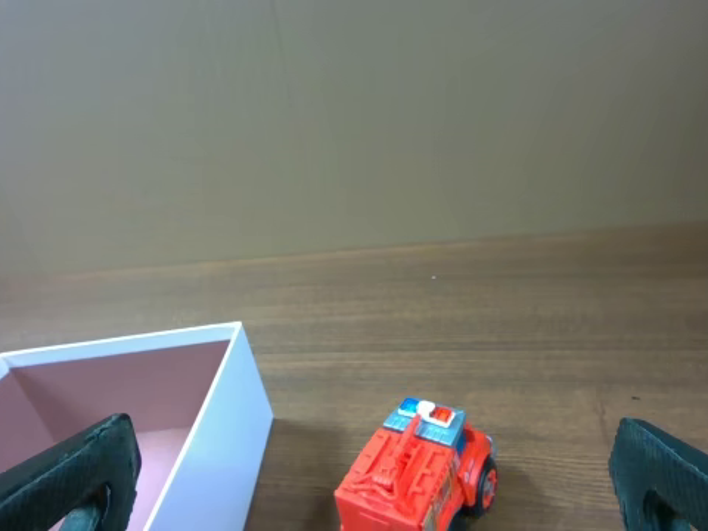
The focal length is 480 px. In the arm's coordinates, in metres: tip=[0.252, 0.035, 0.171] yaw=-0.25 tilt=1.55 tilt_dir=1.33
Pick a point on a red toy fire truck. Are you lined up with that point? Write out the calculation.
Red toy fire truck: at (421, 480)
Spot straight below the gripper: below the image
Error right in the image ≈ 0.001 m
Error up in the image ≈ 0.091 m
Image right, in the arm's axes = (cos(yaw), sin(yaw)) = (cos(-0.25), sin(-0.25)) = (0.969, -0.247)
Image up, in the arm's axes = (-sin(yaw), cos(yaw)) = (0.247, 0.969)
Move = error right × image right + error up × image up = 0.001 × (0.969, -0.247) + 0.091 × (0.247, 0.969) = (0.023, 0.088) m
Goal = tip + move = (0.252, 0.035) + (0.023, 0.088) = (0.275, 0.123) m
Length of the move = √(0.023² + 0.088²) = 0.091 m
Lined up (within 0.02 m)? 0.091 ≥ 0.02, so no
